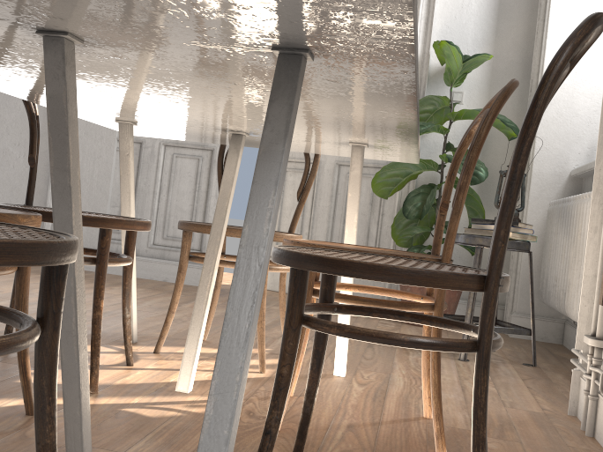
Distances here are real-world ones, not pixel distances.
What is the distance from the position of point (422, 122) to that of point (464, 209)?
585mm

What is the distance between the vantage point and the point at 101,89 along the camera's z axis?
5.81ft

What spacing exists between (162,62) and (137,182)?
3.83 meters

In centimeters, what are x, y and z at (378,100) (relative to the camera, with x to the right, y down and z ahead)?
(15, -24, 150)

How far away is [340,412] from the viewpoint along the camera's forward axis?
2134 mm

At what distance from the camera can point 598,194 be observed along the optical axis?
2.48m

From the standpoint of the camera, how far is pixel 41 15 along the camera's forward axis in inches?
42.3

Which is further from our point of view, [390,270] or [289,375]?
[289,375]

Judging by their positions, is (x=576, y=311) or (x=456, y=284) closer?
(x=456, y=284)

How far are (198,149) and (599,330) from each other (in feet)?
10.8

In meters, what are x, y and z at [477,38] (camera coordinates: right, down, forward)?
(1.06, -1.13, 4.75)

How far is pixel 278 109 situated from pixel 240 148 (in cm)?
129

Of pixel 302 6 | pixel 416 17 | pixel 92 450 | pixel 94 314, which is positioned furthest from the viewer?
pixel 94 314

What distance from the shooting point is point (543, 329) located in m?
4.31

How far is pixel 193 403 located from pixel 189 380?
11 cm

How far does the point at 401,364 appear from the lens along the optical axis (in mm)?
3025

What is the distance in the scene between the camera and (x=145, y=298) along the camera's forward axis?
4039 millimetres

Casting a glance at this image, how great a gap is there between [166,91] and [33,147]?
828 millimetres

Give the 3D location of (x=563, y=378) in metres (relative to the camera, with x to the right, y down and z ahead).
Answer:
(1.03, 0.60, 3.18)

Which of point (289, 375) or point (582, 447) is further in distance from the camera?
point (582, 447)

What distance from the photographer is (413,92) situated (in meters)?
1.38

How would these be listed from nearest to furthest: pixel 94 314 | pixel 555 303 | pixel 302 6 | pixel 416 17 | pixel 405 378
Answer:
pixel 302 6, pixel 416 17, pixel 94 314, pixel 405 378, pixel 555 303

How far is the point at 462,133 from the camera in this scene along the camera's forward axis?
15.6 feet
